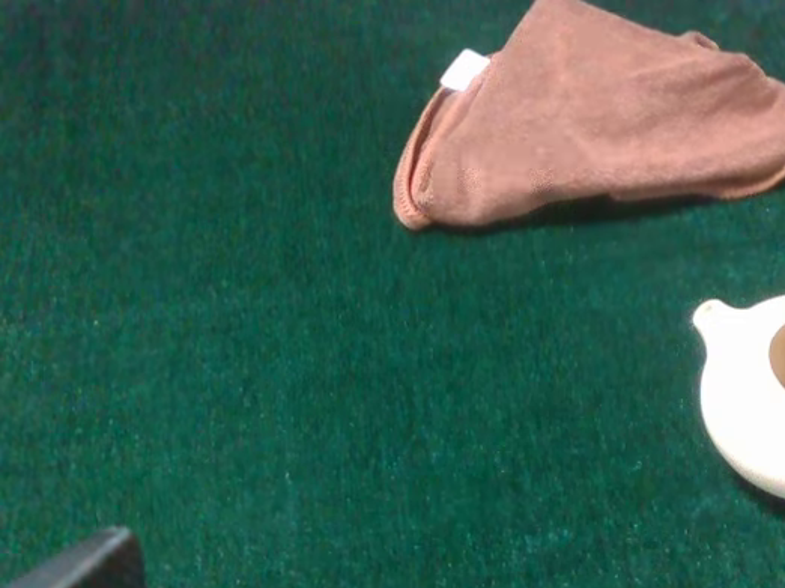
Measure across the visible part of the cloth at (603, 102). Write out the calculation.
Real size ≈ 19.7 cm
Edge pixels: (417, 122), (782, 83)
Apparent size = sqrt((782 - 417)^2 + (122 - 83)^2) = 367 px
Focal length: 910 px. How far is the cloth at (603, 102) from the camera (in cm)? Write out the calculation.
Distance from the camera = focal length * real size / apparent size = 910 * 19.7 / 367 = 48.8 cm
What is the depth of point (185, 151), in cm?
50.5
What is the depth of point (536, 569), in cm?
37.3
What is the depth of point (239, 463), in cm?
40.1
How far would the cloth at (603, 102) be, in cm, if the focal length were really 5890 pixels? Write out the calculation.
Distance from the camera = focal length * real size / apparent size = 5890 * 19.7 / 367 = 316.2 cm
